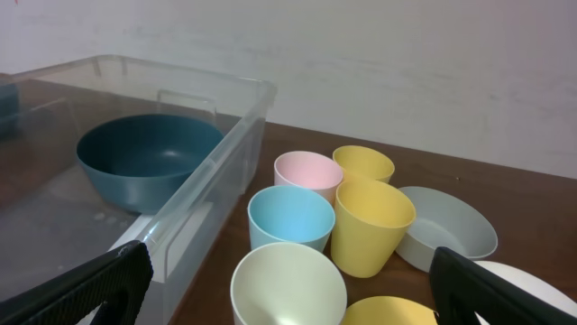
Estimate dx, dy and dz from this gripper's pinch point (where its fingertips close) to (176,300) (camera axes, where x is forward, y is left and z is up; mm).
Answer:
(149, 92, -81)

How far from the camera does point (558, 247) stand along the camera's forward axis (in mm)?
385

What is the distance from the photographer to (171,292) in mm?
226

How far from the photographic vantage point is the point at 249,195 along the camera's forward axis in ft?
1.330

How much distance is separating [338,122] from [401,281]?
0.360 metres

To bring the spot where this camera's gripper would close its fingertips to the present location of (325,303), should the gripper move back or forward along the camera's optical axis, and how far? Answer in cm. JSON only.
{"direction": "forward", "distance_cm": 11.9}

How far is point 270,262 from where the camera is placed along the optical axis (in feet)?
0.737

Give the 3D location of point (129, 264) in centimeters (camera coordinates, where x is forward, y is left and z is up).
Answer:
(8.4, 4.6, -3.0)

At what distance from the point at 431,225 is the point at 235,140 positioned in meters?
0.292

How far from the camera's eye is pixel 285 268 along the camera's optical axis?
23.0 cm

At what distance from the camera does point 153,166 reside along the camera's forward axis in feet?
1.282

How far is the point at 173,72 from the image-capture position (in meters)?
0.417

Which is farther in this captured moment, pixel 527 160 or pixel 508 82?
pixel 527 160

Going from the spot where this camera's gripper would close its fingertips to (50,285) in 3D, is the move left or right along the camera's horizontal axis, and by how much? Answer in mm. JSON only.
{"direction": "left", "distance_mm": 51}

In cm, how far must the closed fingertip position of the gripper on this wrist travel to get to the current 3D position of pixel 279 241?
13.2

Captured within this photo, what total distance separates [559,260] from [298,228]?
1.122 ft

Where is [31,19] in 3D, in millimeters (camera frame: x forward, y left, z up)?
(611, 537, 299)

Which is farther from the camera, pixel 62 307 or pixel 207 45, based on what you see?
pixel 207 45

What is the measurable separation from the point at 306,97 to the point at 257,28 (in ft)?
0.523

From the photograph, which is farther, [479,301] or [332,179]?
[332,179]

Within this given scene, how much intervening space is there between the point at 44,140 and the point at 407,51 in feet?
1.834

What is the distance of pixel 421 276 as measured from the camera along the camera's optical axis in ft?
1.039

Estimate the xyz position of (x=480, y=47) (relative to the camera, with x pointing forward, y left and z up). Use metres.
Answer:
(0.491, -0.330, 0.193)

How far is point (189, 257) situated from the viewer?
0.814ft

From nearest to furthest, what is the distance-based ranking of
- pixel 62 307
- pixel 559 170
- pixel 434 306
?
1. pixel 62 307
2. pixel 434 306
3. pixel 559 170

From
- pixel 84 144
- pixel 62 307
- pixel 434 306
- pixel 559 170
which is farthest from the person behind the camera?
pixel 559 170

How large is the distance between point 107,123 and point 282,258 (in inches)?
11.61
